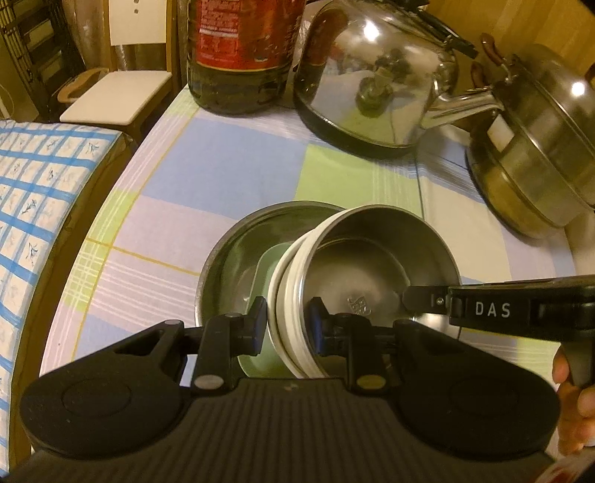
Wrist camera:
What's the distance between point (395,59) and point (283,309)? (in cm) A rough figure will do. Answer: 31 cm
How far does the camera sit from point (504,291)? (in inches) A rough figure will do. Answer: 4 in
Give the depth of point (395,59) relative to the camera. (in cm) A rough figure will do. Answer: 27 cm
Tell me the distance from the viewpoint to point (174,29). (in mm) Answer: 853 mm
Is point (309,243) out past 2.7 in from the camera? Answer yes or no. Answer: Yes
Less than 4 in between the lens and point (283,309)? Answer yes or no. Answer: No
